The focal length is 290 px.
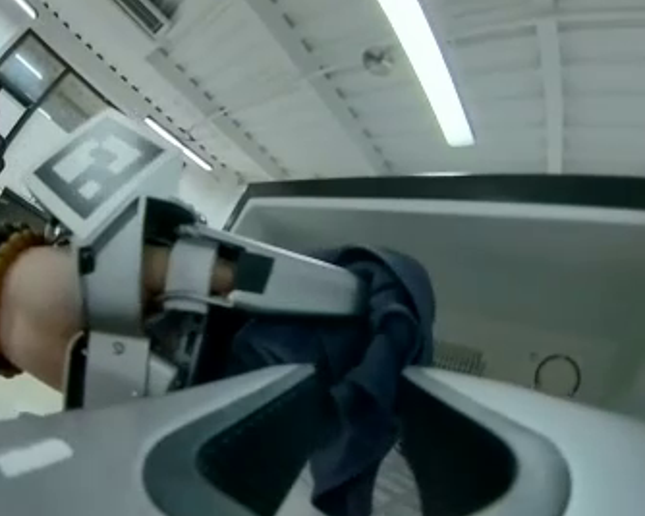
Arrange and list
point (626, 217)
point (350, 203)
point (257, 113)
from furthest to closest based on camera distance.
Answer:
1. point (257, 113)
2. point (350, 203)
3. point (626, 217)

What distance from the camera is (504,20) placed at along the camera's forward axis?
108.1cm

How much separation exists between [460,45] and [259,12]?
1416 mm

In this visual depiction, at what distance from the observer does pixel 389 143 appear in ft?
8.736

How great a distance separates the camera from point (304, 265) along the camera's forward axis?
0.469 feet

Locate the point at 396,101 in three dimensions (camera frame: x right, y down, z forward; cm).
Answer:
(59.0, -127.3, 211.4)

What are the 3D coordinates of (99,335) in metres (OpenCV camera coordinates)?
(-0.097, 0.035, 0.112)

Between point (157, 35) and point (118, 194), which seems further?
point (157, 35)

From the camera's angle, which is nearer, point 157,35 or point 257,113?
point 157,35

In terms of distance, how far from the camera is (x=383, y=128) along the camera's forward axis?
98.36 inches

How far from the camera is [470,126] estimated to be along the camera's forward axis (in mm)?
1547

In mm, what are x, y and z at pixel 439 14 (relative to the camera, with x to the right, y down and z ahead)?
(649, -1405, 1264)

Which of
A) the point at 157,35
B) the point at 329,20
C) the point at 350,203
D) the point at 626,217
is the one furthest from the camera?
the point at 157,35

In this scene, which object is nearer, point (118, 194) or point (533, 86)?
point (118, 194)

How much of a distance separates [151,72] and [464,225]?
423.3 centimetres

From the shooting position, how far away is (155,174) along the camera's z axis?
0.407 ft

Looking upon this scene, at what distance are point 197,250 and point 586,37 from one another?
2006 millimetres

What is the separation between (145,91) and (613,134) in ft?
17.194

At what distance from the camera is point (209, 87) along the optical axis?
300.1 cm

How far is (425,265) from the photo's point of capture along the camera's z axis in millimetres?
242

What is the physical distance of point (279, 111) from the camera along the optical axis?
2.890 metres

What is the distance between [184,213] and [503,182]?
0.167 m

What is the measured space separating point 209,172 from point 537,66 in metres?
4.540
